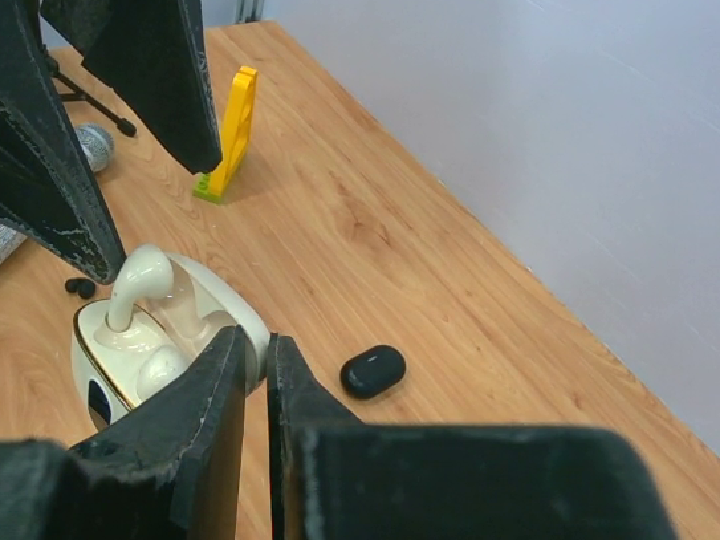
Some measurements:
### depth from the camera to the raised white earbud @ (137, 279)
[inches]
Depth: 5.6 inches.

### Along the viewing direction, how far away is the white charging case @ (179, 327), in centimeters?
14.7 centimeters, roughly.

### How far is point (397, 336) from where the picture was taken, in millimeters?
It's 573 millimeters away.

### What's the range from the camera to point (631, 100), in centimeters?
The camera is 55.9 centimeters from point (631, 100).

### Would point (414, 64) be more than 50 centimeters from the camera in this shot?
yes

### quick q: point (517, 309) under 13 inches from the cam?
no

